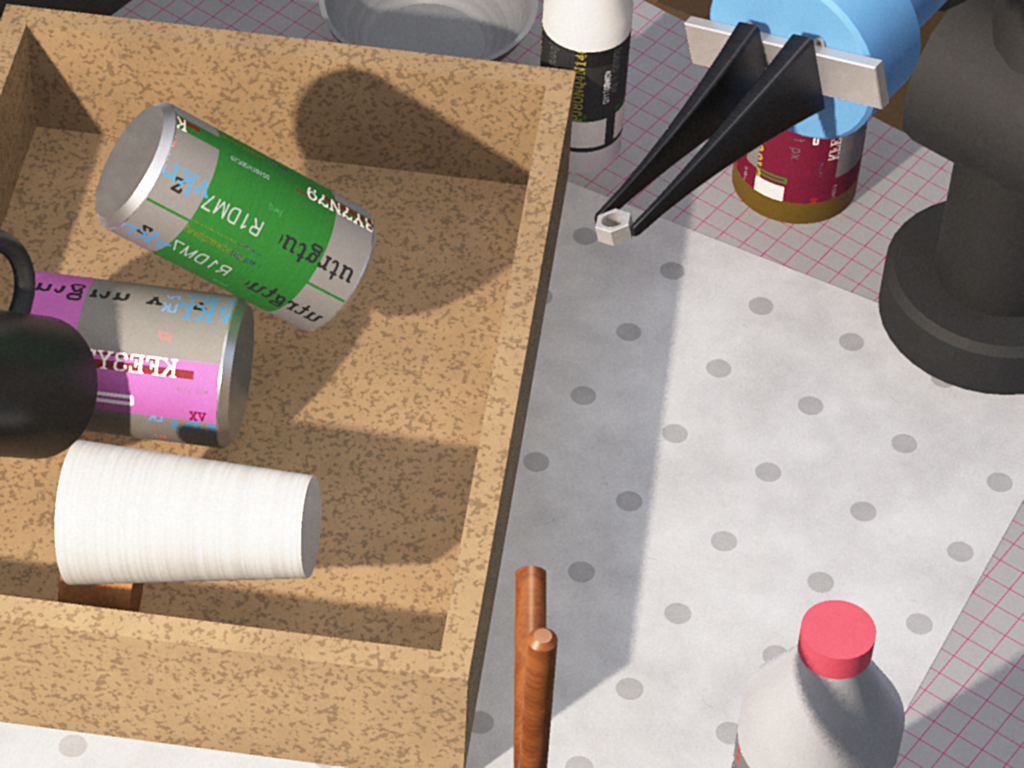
- Which sits closer to the camera, the point at (x=189, y=221) or the bowl at (x=433, y=25), in this frame?
- The point at (x=189, y=221)
- Estimate depth: the cup at (x=181, y=519). Report lengths in m.
- 1.37 m
- Depth reading at the can at (x=159, y=356) (m)?
- 1.47 m
